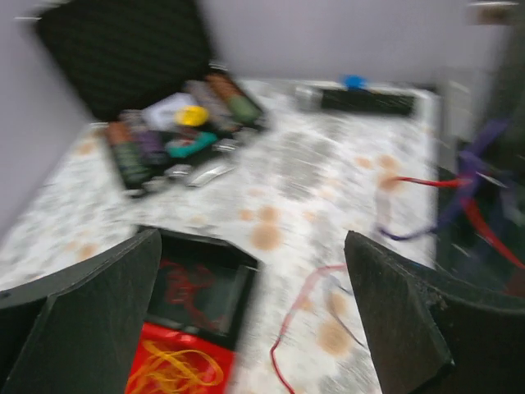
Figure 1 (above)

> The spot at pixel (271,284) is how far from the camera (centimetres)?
45.8 centimetres
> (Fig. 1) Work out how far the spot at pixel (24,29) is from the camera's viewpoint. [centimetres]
53.8 centimetres
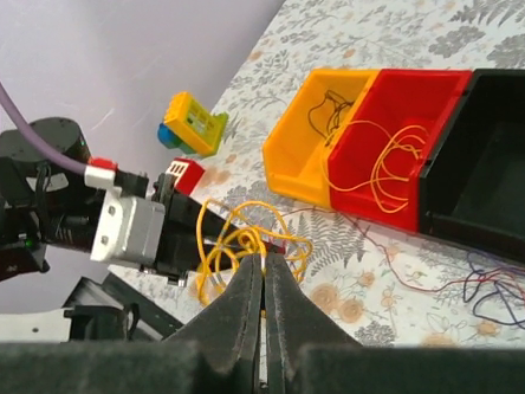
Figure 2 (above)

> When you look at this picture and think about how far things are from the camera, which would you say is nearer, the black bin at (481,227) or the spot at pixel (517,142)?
The black bin at (481,227)
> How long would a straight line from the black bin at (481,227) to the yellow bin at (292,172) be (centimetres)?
30.0 centimetres
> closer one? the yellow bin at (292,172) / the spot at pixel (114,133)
The yellow bin at (292,172)
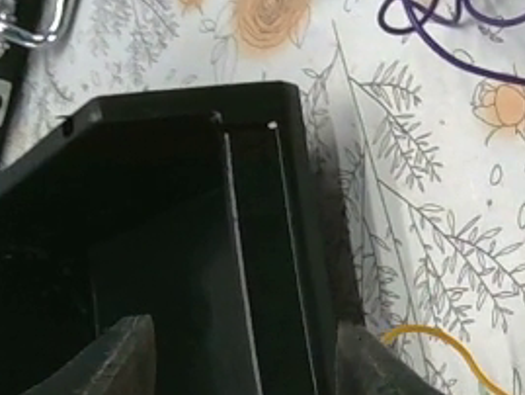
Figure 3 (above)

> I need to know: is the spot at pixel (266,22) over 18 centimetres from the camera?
Yes
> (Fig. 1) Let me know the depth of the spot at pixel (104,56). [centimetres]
59.7 centimetres
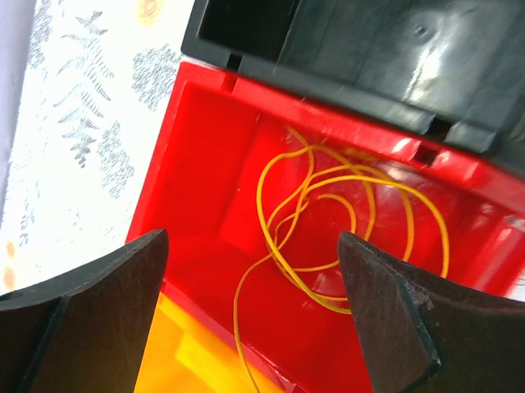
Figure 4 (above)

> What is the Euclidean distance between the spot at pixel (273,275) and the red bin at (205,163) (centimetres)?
8.7 centimetres
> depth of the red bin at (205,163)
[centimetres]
19.9 centimetres
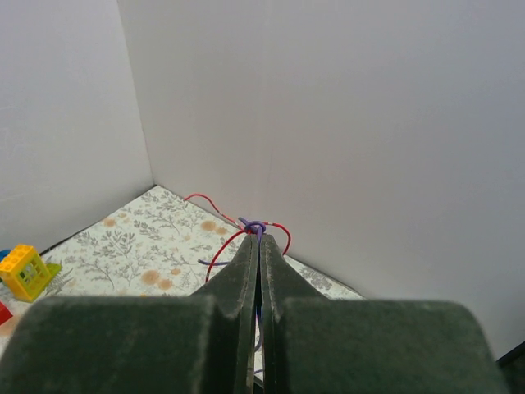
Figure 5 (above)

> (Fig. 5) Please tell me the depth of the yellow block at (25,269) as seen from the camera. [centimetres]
61.9 centimetres
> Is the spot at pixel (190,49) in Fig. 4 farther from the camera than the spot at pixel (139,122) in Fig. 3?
No
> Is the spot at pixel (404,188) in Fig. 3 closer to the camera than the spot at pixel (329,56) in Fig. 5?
Yes
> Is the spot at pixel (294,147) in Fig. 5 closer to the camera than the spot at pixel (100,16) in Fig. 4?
No
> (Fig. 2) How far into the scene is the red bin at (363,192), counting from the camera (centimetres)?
57.1 centimetres
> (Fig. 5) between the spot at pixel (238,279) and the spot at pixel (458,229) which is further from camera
The spot at pixel (458,229)
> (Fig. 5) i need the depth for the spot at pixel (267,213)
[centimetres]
75.6 centimetres
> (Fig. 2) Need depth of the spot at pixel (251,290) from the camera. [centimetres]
10.9 centimetres
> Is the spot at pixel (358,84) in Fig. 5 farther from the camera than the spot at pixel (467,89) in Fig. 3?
Yes
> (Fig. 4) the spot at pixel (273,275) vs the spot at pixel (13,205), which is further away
The spot at pixel (13,205)
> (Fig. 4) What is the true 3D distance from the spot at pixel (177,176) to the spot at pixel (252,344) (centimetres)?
9.9 centimetres
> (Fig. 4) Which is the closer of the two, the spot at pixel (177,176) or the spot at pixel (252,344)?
The spot at pixel (252,344)
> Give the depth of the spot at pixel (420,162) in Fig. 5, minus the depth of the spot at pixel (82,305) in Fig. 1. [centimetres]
41.4 centimetres
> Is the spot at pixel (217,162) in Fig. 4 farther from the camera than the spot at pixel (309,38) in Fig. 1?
No
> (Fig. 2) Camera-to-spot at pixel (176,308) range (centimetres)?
68.4 centimetres
